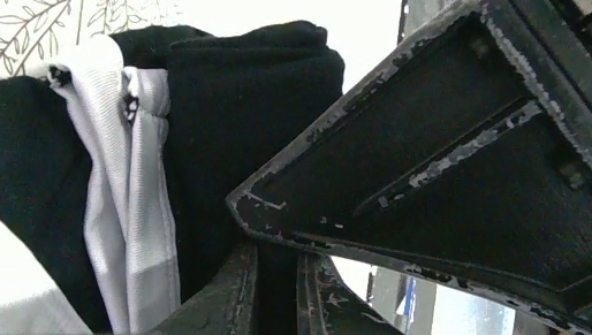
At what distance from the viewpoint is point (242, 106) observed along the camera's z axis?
130mm

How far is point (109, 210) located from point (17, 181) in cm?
2.2

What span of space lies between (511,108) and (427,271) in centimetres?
3.9

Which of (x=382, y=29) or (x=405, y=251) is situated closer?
(x=405, y=251)

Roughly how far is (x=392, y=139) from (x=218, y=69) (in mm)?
51

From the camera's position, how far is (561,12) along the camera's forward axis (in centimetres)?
8.6

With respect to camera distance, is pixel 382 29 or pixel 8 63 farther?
pixel 382 29

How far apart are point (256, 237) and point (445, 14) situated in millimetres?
69

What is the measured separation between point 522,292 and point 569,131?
3.6 centimetres

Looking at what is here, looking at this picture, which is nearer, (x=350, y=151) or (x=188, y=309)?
(x=188, y=309)

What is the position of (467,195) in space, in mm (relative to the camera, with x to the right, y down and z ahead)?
(37, 6, 107)

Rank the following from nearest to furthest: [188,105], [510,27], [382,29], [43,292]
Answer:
[510,27], [43,292], [188,105], [382,29]

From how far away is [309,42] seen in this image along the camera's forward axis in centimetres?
14.0

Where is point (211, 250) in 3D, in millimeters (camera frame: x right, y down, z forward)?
(-23, 23, 133)

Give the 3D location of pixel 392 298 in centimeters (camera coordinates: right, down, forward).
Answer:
(6.2, 8.5, 31.7)

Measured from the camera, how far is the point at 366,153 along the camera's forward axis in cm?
11.2

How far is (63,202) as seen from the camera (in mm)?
116

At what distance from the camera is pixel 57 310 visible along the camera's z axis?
112 mm

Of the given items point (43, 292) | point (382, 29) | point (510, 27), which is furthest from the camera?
point (382, 29)

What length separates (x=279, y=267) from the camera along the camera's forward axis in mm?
128

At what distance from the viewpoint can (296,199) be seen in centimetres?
12.1

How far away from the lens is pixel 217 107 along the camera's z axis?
0.129 meters
